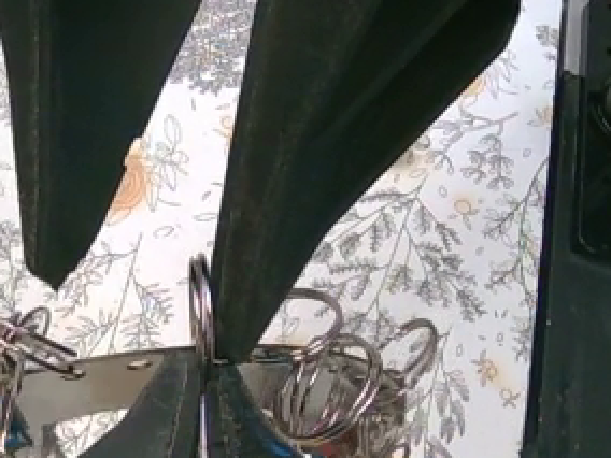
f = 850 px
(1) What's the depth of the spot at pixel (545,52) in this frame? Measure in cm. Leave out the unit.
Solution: 55.1
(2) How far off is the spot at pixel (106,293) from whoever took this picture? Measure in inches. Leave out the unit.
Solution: 16.2
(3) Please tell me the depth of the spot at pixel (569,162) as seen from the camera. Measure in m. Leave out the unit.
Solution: 0.508
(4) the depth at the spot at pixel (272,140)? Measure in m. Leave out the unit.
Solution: 0.118
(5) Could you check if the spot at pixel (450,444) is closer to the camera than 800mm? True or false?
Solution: True
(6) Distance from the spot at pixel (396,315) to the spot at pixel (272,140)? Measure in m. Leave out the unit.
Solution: 0.326
